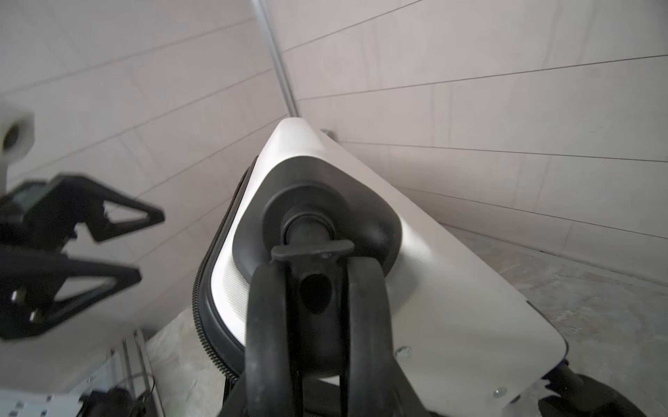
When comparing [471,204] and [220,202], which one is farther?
[220,202]

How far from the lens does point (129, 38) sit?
0.52 m

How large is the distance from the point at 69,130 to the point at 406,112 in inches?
28.91

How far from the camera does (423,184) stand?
0.60m

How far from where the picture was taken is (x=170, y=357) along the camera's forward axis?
568 mm

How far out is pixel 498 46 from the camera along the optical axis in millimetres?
374

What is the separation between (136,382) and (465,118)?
89.2cm

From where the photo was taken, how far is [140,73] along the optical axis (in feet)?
1.80

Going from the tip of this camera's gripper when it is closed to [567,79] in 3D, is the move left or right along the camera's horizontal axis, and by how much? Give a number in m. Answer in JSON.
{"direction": "right", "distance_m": 0.356}

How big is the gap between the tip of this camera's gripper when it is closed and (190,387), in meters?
0.57

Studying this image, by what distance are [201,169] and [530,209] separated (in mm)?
814

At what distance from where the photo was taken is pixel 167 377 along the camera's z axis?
0.53 meters

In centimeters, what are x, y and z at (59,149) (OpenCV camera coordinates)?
(-56.7, -13.4, 49.5)

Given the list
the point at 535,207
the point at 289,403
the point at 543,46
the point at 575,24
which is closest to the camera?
the point at 289,403

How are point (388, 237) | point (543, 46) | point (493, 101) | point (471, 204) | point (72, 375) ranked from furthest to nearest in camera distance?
1. point (72, 375)
2. point (471, 204)
3. point (493, 101)
4. point (543, 46)
5. point (388, 237)

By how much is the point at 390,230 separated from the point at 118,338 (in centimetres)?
86.6

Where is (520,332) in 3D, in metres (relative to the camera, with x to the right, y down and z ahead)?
(0.135, 0.075, 0.162)

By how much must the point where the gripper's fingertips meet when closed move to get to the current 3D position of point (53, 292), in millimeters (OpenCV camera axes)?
(-222, 6, 94)

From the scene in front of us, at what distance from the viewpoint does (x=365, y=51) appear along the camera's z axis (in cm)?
52.6

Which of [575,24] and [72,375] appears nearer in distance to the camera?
[575,24]

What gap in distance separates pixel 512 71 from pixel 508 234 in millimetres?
315

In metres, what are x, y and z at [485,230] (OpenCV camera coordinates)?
(0.379, 0.032, 0.558)

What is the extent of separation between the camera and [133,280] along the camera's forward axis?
204 millimetres

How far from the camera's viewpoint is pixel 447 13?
396mm

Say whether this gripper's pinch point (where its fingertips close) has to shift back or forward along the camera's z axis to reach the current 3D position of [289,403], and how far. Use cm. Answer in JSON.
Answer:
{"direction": "back", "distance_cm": 3.9}

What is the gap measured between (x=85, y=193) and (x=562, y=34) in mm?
611

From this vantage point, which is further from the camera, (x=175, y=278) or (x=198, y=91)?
(x=175, y=278)
